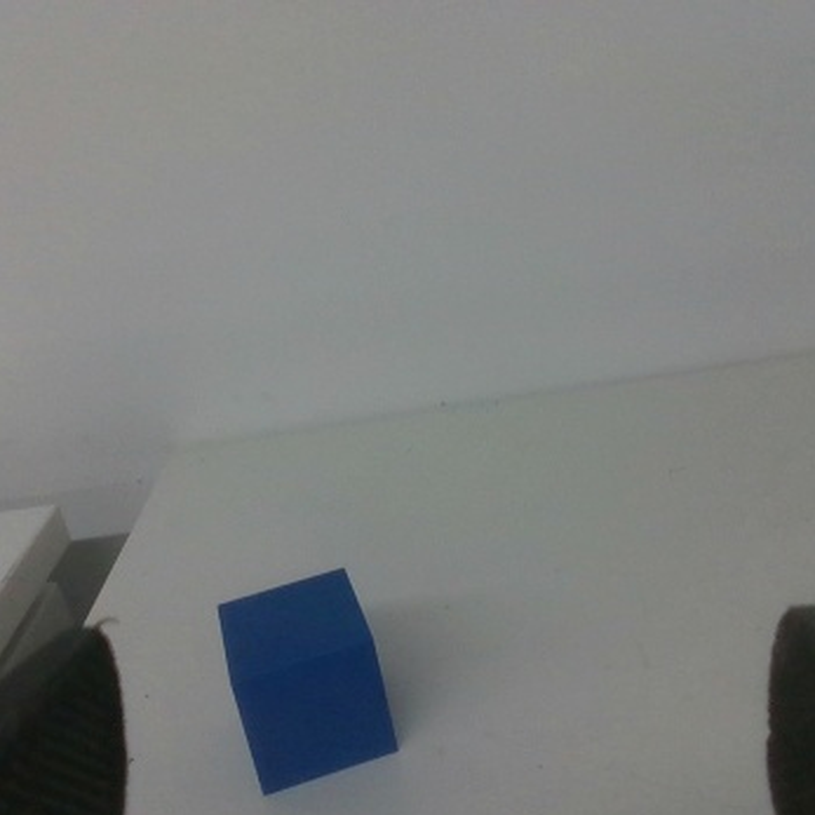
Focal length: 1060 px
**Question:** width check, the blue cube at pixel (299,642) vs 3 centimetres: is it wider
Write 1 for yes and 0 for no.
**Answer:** 1

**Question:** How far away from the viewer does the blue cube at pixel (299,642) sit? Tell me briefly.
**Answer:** From the lens, the blue cube at pixel (299,642) is about 36.7 centimetres away.

